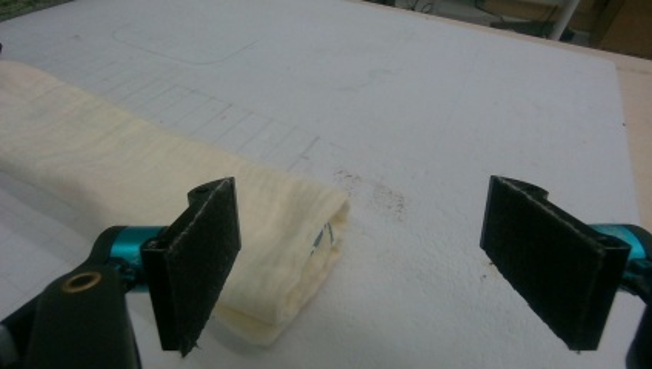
Input: Where in the image do you see the cloth, and how far from the camera (in m)?
Output: (300,239), 0.145 m
Input: How far is it from the spot at pixel (442,294) over to the spot at pixel (409,289)? In m, please. Reply in plain English.
Output: roughly 0.015 m
Input: How far from the camera would you say the spot at pixel (360,168) is? In m, please. Reply in plain English.
Output: 0.214 m or so.
